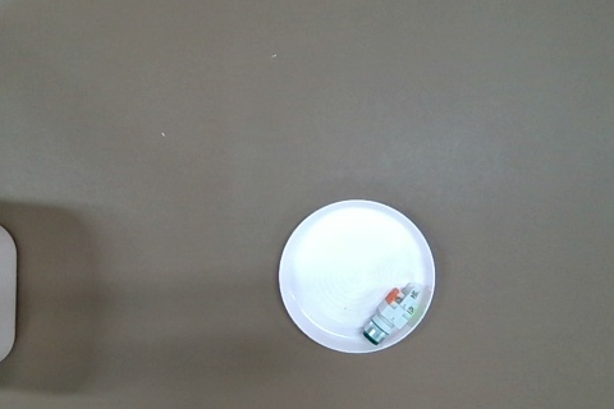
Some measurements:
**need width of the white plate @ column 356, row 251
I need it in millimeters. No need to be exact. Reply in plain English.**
185 mm, roughly.

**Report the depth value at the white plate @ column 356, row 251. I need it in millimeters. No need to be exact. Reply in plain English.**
Its depth is about 602 mm.

